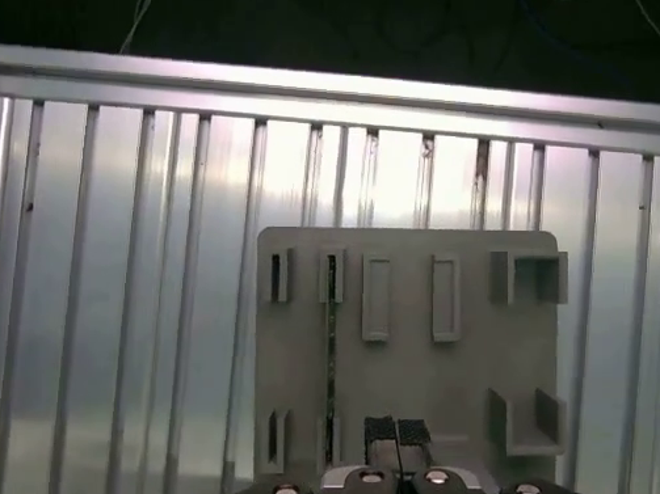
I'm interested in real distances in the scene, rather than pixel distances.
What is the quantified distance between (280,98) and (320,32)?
88.7 centimetres

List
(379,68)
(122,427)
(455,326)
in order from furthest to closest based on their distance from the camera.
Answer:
1. (379,68)
2. (122,427)
3. (455,326)

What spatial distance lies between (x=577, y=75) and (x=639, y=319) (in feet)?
3.18

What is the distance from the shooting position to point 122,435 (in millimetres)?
371

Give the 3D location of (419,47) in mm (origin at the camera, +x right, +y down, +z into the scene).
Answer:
(203, -453, 1161)

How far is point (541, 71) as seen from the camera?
1148mm

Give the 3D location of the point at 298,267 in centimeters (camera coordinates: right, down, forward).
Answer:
(-2.1, 1.4, 35.7)

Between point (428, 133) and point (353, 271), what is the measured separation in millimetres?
113

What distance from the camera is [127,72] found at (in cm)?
37.2

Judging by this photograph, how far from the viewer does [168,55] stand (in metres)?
1.19

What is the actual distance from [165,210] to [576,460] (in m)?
0.34

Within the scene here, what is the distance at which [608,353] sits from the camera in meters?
0.36

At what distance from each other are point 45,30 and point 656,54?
1.41 meters

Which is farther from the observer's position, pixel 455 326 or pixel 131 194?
pixel 131 194

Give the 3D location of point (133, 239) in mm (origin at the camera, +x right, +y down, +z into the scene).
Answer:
(-139, -6, 375)

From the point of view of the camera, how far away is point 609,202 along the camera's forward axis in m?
0.36

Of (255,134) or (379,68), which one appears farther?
(379,68)

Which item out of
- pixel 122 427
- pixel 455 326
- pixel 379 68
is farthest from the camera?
pixel 379 68

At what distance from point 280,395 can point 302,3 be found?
105.1 cm

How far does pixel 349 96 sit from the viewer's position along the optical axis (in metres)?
0.37

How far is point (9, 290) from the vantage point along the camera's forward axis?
1.231ft

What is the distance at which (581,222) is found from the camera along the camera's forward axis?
14.16 inches

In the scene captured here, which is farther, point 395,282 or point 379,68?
point 379,68
